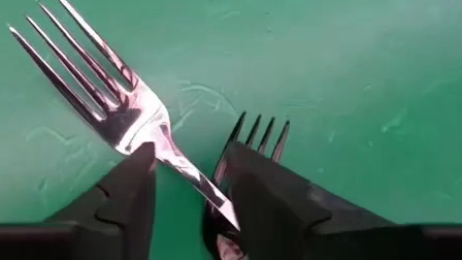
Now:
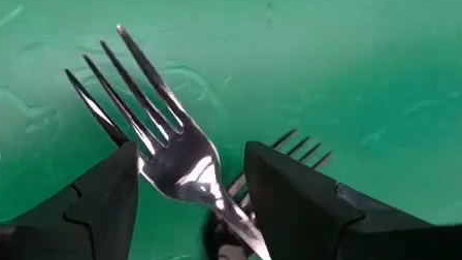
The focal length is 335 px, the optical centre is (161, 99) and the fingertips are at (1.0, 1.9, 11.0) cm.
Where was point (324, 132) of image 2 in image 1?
[341, 126]
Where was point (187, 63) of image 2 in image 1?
[200, 80]
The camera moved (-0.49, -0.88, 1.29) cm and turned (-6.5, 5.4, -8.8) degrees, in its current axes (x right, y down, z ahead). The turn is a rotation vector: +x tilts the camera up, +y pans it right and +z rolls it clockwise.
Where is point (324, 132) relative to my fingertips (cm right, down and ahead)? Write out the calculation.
Same point in image 1: (341, 126)
Lens distortion: small
With the camera's turn undone = (341, 126) rotated by (6.5, -5.4, 8.8) degrees = (298, 111)
Parallax in x = 298 − 324 = -26 px
Pixels from centre = 298 − 161 = 137 px
Depth = (focal length × move right − pixels from centre × move ahead) / parallax = (335 × (-0.49) − 137 × 1.29) / (-26) = (-164.15 − 176.73) / (-26) = -340.88 / (-26) = 13.1 cm
Right of the camera = (x − centre x) × depth / focal length = (324 − 161) × 13.1 / 335 = 6.4 cm
Down from the camera = (y − centre y) × depth / focal length = (132 − 99) × 13.1 / 335 = 1.3 cm
From the fingertips = (right, down, depth) − fingertips = (6.4, 1.3, 13.1) − (1.0, 1.9, 11.0) = (5.4, -0.6, 2.1) cm
Between the fingers? no
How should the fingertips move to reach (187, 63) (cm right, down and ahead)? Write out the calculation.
Same point in image 1: (200, 80)
Lens distortion: small
With the camera's turn undone = (200, 80) rotated by (6.5, -5.4, 8.8) degrees = (174, 46)
Parallax in y = 46 − 63 = -17 px
Pixels from centre = 46 − 99 = -53 px
Depth = (focal length × move down − pixels from centre × move ahead) / parallax = (335 × (-0.88) − (-53) × 1.29) / (-17) = (-294.8 − (-68.37)) / (-17) = -226.43 / (-17) = 13.3 cm
Right of the camera = (x − centre x) × depth / focal length = (187 − 161) × 13.3 / 335 = 1.0 cm
Down from the camera = (y − centre y) × depth / focal length = (63 − 99) × 13.3 / 335 = -1.4 cm
From the fingertips = (right, down, depth) − fingertips = (1.0, -1.4, 13.3) − (1.0, 1.9, 11.0) = (0.0, -3.3, 2.3) cm
Between the fingers? no
